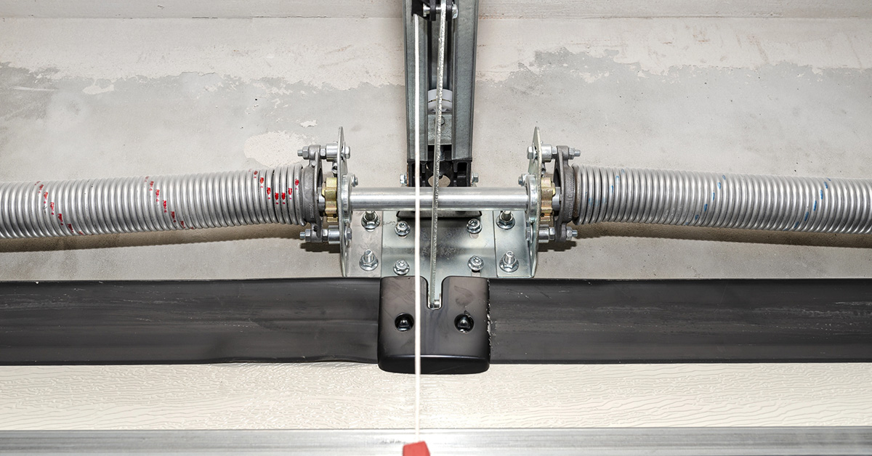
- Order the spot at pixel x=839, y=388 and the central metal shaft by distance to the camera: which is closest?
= spot at pixel x=839, y=388
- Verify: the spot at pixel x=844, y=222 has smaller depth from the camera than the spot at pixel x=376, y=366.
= Nope
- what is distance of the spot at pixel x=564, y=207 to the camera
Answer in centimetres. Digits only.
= 126.4
